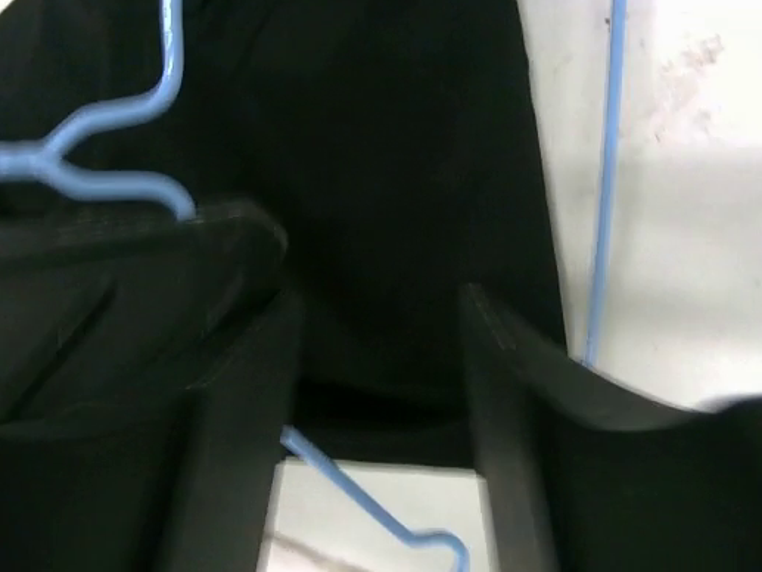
[INFO] fingertips → the trousers at x=369, y=84 (cm): 9.1
